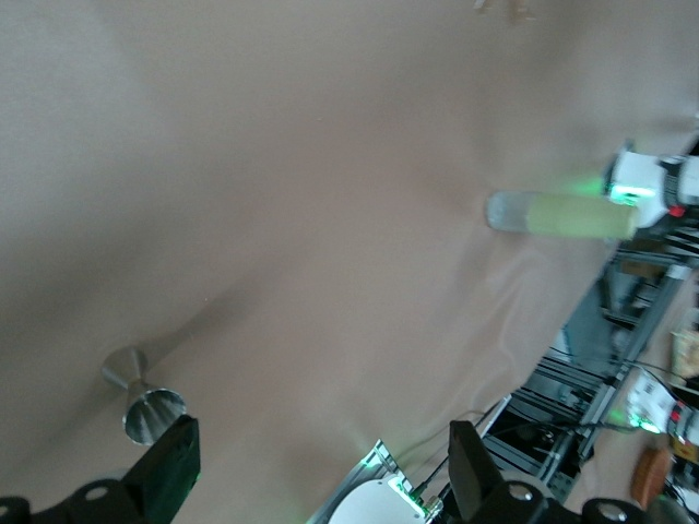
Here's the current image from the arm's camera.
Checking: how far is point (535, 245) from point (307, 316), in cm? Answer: Approximately 57.2 cm.
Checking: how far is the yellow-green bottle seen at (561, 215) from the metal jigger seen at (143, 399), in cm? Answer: Approximately 62.2 cm.
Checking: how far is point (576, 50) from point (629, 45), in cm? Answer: Approximately 26.1 cm.
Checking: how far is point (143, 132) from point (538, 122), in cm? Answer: Approximately 71.6 cm.
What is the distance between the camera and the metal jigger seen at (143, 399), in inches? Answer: Looks like 13.5 in.
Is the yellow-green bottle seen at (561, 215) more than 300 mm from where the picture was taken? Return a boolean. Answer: True
